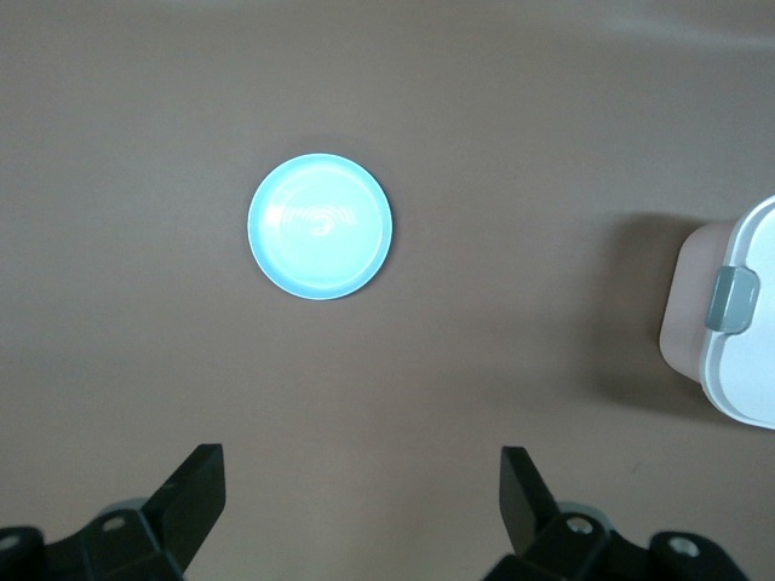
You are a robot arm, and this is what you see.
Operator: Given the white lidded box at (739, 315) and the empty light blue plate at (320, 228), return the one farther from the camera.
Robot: The empty light blue plate.
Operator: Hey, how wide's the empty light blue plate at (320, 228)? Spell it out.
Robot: Nineteen centimetres.
